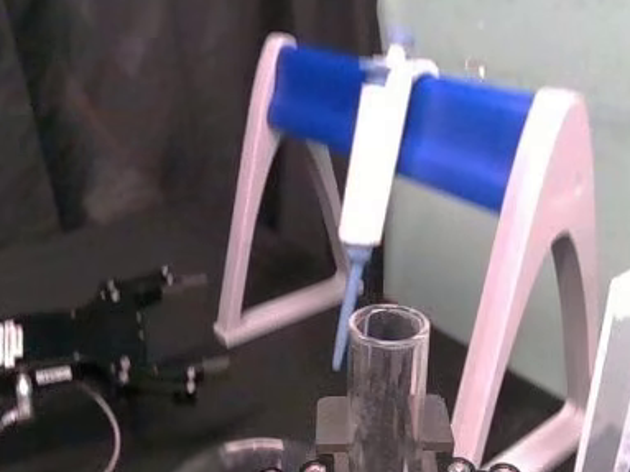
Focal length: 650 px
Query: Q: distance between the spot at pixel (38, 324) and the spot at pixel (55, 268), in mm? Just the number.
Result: 356
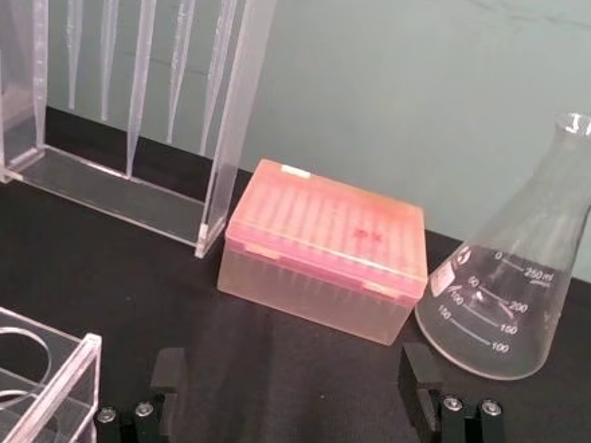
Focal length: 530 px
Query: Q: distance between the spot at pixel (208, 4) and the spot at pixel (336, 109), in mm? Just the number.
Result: 222
